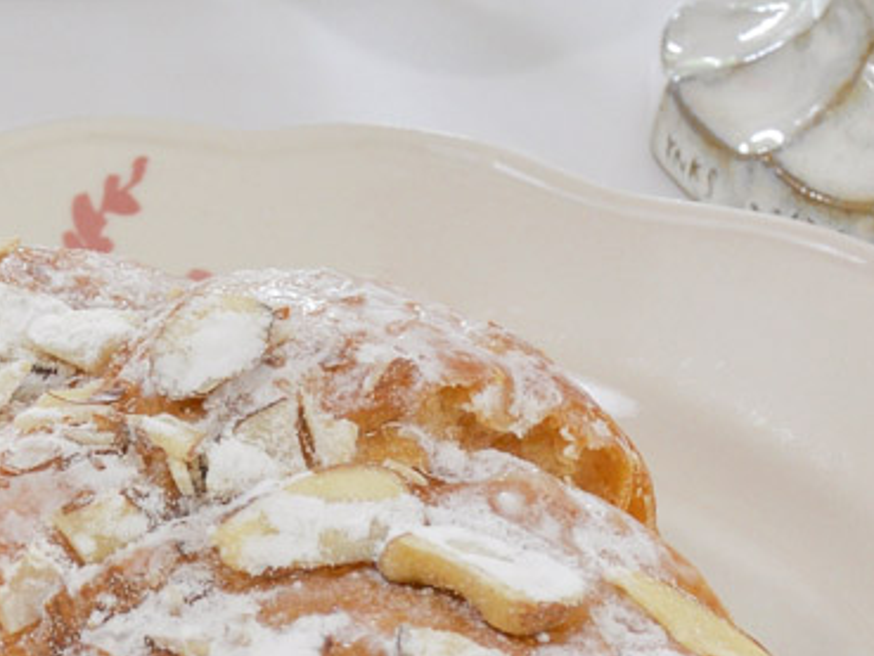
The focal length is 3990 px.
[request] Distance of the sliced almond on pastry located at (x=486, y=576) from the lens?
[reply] roughly 36.8 cm
